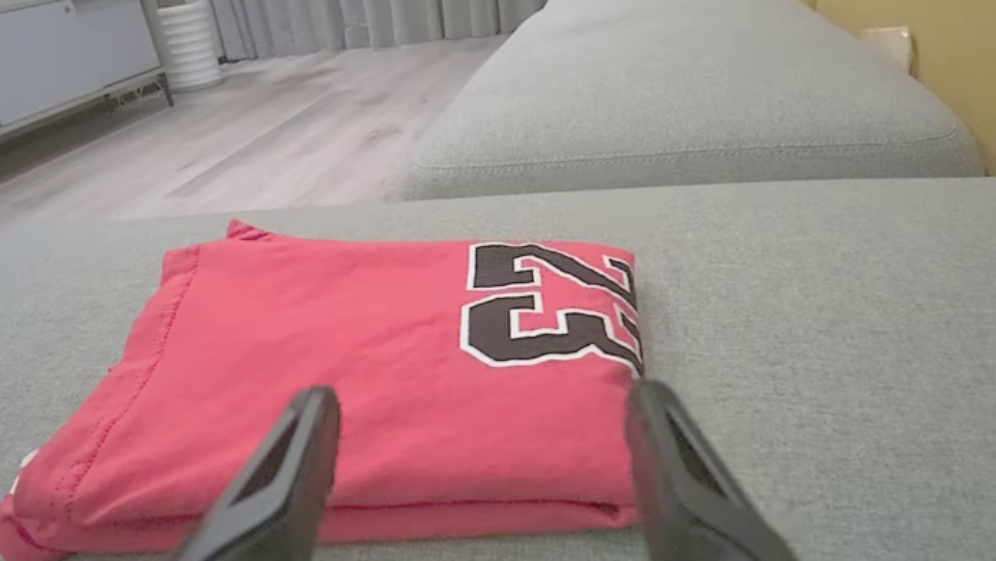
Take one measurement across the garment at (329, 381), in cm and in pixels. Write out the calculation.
Real size: about 19.6 cm
Opposite edges: (87, 399), (642, 358)
Size in pixels = sqrt((642 - 87)^2 + (399 - 358)^2) = 557 px
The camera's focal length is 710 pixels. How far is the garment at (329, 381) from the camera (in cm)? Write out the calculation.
Distance from the camera = focal length * real size / size in pixels = 710 * 19.6 / 557 = 25.0 cm
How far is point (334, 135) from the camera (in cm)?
223.0
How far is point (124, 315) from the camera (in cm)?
37.2
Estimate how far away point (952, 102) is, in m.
0.73
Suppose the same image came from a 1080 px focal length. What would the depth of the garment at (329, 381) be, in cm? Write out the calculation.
Distance from the camera = focal length * real size / size in pixels = 1080 * 19.6 / 557 = 38.0 cm
